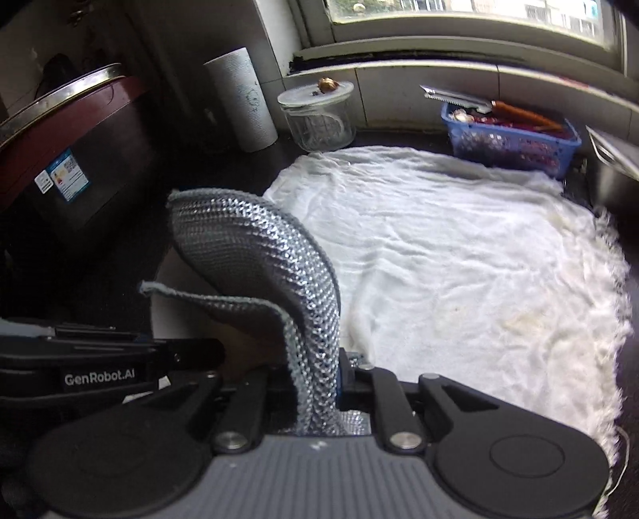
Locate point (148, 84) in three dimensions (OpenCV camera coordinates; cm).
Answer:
(-33.6, -38.4, 41.3)

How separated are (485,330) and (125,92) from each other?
54.8 centimetres

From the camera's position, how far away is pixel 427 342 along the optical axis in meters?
0.177

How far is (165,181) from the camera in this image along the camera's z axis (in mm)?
467

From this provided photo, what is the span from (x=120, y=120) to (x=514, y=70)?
0.565 m

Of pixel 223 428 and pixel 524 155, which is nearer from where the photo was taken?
pixel 223 428

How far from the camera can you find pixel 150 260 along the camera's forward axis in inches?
12.77

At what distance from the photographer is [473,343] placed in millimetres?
168

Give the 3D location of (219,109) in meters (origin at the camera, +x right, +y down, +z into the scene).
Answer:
(-0.181, -0.305, 0.447)

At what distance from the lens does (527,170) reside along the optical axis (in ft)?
0.829

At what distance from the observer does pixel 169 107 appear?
45.2 cm

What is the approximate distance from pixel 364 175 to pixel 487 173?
136 millimetres

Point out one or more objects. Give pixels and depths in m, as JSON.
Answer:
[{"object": "cloth", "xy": [256, 256], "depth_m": 0.100}]

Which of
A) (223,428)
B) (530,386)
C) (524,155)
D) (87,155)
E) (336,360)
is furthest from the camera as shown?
(87,155)

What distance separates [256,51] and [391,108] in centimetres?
24.0

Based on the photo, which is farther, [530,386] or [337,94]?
[337,94]

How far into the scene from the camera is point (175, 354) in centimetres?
12.2

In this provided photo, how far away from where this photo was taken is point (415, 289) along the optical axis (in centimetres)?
20.6
